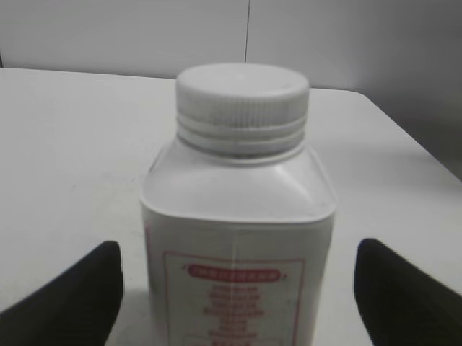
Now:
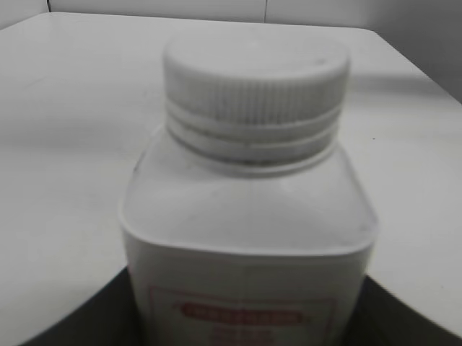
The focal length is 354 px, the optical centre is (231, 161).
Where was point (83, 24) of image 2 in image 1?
[34, 83]
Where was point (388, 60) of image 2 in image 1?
[384, 134]
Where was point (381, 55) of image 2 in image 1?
[376, 127]
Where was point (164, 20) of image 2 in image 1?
[131, 79]
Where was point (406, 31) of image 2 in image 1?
[400, 95]
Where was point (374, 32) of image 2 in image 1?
[364, 97]
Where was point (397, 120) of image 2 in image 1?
[409, 231]
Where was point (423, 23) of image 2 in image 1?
[418, 87]
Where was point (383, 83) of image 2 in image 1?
[383, 168]
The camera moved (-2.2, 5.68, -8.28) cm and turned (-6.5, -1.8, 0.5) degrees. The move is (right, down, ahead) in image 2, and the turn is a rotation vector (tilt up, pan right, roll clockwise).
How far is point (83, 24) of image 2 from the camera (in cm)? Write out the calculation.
Same point in image 1: (34, 83)
Lens distortion: small
With the camera's turn undone = (34, 83) rotated by (6.5, 1.8, -0.5) degrees = (42, 43)
Shift in x = 42 - 83 = -41 px
Pixels from centre = 42 - 231 = -189 px
Depth = (focal length * move right - pixels from centre * move ahead) / shift = (354 * (-2.2) - (-189) * (-8.28)) / (-41) = (-778.8 - 1564.92) / (-41) = -2343.72 / (-41) = 57.2 cm
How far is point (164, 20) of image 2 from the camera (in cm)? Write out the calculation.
Same point in image 1: (131, 79)
Lens distortion: small
With the camera's turn undone = (131, 79) rotated by (6.5, 1.8, -0.5) degrees = (139, 37)
Shift in x = 139 - 164 = -25 px
Pixels from centre = 139 - 231 = -92 px
Depth = (focal length * move right - pixels from centre * move ahead) / shift = (354 * (-2.2) - (-92) * (-8.28)) / (-25) = (-778.8 - 761.76) / (-25) = -1540.56 / (-25) = 61.6 cm
